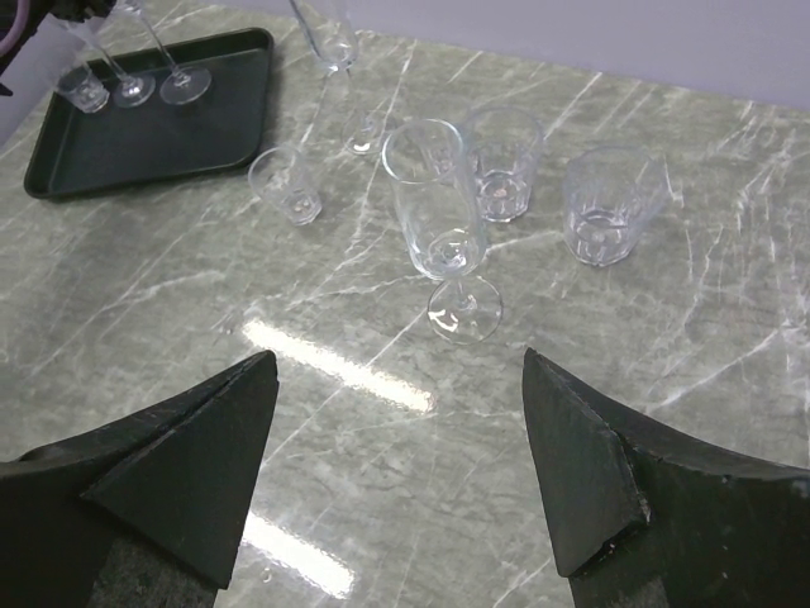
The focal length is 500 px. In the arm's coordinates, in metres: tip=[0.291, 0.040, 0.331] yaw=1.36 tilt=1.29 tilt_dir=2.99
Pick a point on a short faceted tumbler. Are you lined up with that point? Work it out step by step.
Short faceted tumbler: pixel (614, 186)
Spot straight below the gripper: (480, 466)
Gap right in the picture ≈ 0.151 m
Gap up in the picture ≈ 0.274 m
Picture right, in the arm's axes = (cos(yaw), sin(yaw)) = (cos(1.36), sin(1.36)) = (0.209, 0.978)
Picture up, in the arm's axes = (-sin(yaw), cos(yaw)) = (-0.978, 0.209)
Move = gap right × picture right + gap up × picture up = 0.151 × (0.209, 0.978) + 0.274 × (-0.978, 0.209) = (-0.236, 0.205) m
New position = tip + move = (0.291, 0.040) + (-0.236, 0.205) = (0.055, 0.245) m
Distance to move = √((-0.236)² + 0.205²) = 0.313 m
Lined up (within 0.02 m)? 0.313 ≥ 0.02, so no
